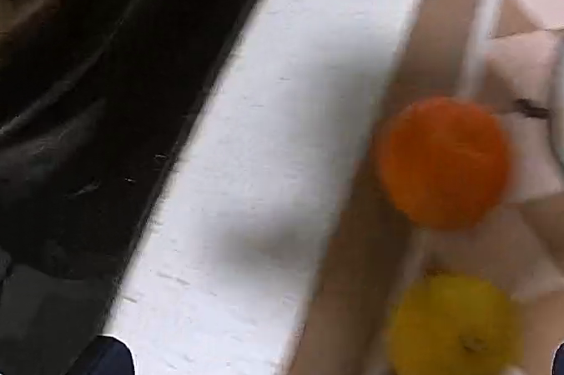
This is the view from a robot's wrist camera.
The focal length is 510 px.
In a top-bottom mirrored copy of this photo, which side shows the orange at column 445, row 156, left or right?
right
Which way, right or left, should the orange at column 445, row 156 be pushed, as seen from the camera, to bring it to the middle of the picture?
left
